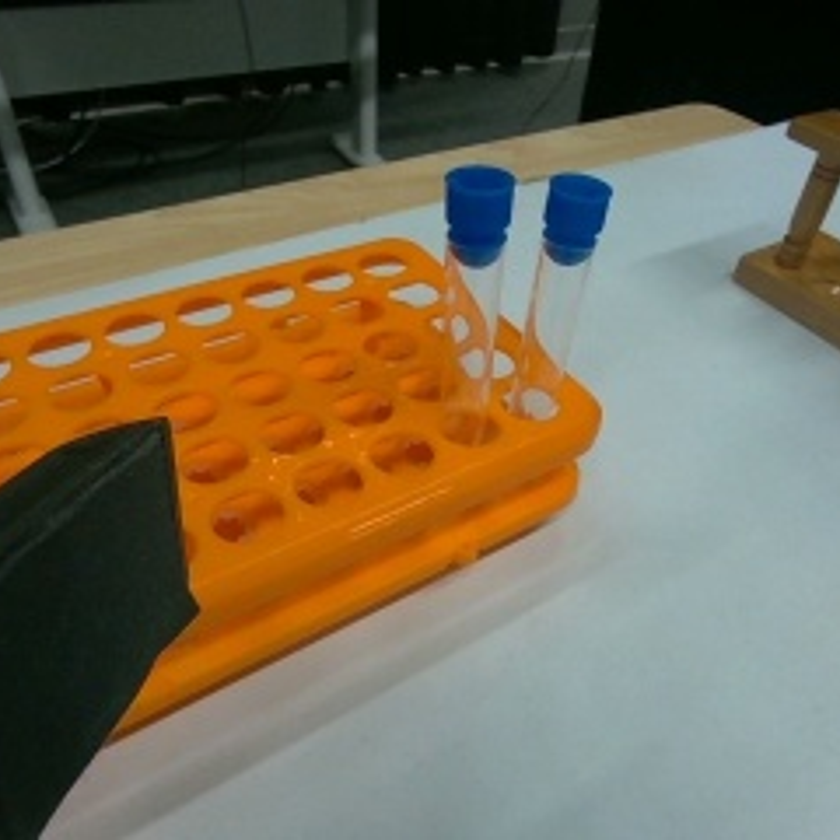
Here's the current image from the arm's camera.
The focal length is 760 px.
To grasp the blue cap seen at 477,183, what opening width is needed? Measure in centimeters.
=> 1.5 centimeters
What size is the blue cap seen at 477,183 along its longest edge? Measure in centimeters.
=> 2.2 centimeters
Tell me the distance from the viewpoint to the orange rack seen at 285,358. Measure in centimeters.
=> 23.7 centimeters
